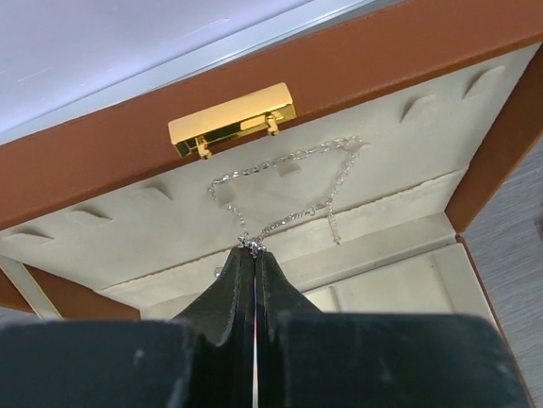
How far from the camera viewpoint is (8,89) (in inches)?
12.70

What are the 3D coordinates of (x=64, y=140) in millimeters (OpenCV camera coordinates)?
(-60, -19, 106)

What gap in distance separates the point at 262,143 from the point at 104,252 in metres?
0.09

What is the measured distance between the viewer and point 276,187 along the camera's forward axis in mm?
161

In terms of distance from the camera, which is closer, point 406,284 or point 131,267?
point 131,267

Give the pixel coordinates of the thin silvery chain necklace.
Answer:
(345, 169)

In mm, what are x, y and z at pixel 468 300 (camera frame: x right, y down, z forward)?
(137, 67, 257)

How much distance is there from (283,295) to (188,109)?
0.06 m

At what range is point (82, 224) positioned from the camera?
14.1cm

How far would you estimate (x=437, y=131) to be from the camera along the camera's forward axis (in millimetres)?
161

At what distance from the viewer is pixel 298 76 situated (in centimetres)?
10.2

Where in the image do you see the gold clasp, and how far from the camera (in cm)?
(234, 120), 9.3 cm

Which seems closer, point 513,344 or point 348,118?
point 348,118

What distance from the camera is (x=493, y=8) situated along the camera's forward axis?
0.10 meters

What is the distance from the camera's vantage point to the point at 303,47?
106 millimetres

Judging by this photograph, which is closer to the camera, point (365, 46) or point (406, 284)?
point (365, 46)

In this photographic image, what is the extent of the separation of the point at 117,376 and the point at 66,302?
6.83 inches

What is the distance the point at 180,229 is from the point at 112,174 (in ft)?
0.24

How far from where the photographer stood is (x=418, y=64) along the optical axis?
98mm
